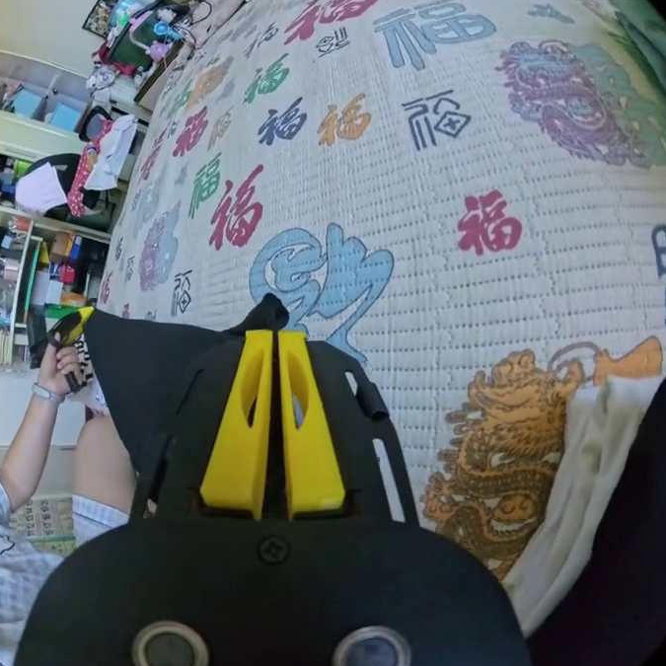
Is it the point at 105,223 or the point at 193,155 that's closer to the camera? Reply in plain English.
I'd say the point at 193,155.
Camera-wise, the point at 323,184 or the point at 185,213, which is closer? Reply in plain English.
The point at 323,184 is closer to the camera.
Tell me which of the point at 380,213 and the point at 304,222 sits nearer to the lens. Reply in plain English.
The point at 380,213, I think.
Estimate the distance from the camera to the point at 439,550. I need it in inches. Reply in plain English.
About 1.8 inches from the camera.
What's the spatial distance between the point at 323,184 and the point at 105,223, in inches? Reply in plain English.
101.0 inches or so.
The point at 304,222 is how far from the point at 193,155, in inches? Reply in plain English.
Around 14.9 inches.
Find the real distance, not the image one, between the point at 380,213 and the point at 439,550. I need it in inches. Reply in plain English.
Approximately 8.9 inches.
